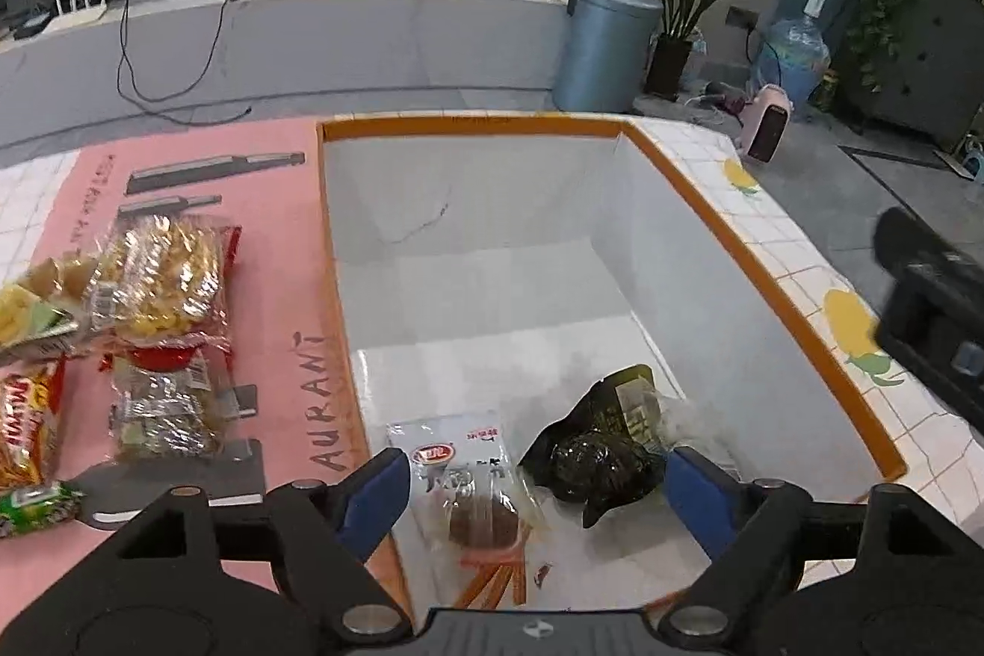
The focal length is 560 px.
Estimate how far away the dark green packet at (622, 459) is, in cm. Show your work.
Actual span ≈ 5.9 cm
Edges: (575, 406), (651, 491)
Span in pixels = √((651 - 575)² + (491 - 406)²) = 114 px
Depth = focal length · actual span / span in pixels = 560 · 5.9 / 114 = 29.0 cm
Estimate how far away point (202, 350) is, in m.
0.26
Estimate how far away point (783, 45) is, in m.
1.81
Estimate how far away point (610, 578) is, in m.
0.25
